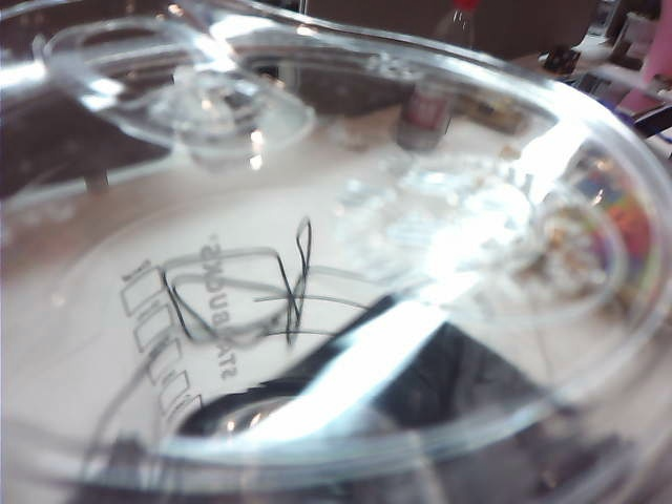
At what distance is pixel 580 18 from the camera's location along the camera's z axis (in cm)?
123.1

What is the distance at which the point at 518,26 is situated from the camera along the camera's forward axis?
106.3 centimetres

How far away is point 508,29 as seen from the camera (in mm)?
1041

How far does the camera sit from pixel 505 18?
101.3 cm
